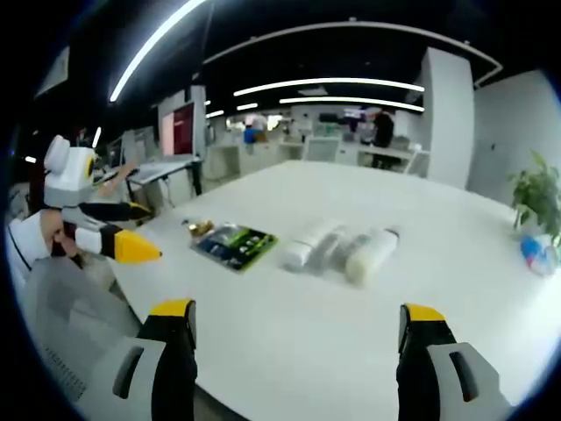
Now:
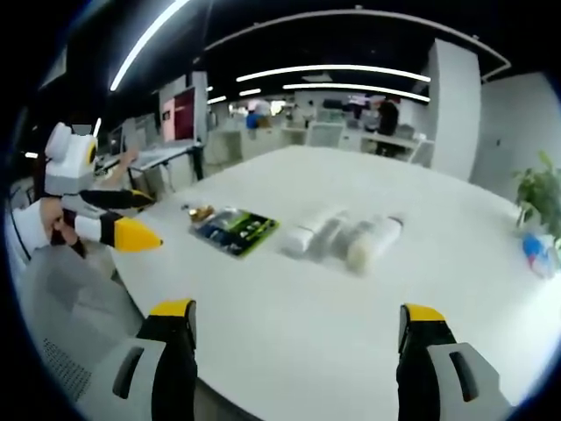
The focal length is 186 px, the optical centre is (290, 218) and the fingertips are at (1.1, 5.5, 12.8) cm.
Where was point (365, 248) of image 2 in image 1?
[363, 261]
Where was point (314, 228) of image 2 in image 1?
[312, 243]
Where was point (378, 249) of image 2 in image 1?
[375, 261]
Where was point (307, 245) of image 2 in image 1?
[305, 259]
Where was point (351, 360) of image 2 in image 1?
[351, 367]
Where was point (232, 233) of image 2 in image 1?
[232, 248]
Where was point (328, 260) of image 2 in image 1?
[327, 273]
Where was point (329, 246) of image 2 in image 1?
[327, 260]
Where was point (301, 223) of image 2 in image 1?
[300, 238]
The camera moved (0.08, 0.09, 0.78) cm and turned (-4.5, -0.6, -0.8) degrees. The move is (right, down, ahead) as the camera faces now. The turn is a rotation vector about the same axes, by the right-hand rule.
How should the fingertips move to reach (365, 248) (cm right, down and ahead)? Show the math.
Match in image 1: (363, 261)
Lens distortion: small
Without the rotation = (363, 261) rotated by (4.5, 0.6, 0.8) degrees = (364, 247)
Parallax in x = 364 - 365 = -1 px, too small to triangulate
Depth by eye ≈ 24.9 cm
Right of the camera ≈ 10.8 cm
Down from the camera ≈ 4.3 cm
From the fingertips = (right, down, depth) - fingertips = (10.8, 4.3, 24.9) - (1.1, 5.5, 12.8) = (9.7, -1.2, 12.1) cm
Between the fingers? no
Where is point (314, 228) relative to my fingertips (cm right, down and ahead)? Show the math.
Match in image 1: (312, 243)
Lens distortion: small
Without the rotation = (312, 243) rotated by (4.5, 0.6, 0.8) degrees = (314, 229)
Parallax in y = 229 - 228 = 1 px, too small to triangulate
Depth by eye ≈ 30.8 cm
Right of the camera = (x - centre x) × depth / focal length = (314 - 290) × 30.8 / 186 = 4.0 cm
Down from the camera = (y - centre y) × depth / focal length = (228 - 218) × 30.8 / 186 = 1.7 cm
From the fingertips = (right, down, depth) - fingertips = (4.0, 1.7, 30.8) - (1.1, 5.5, 12.8) = (2.9, -3.8, 18.0) cm
Between the fingers? no
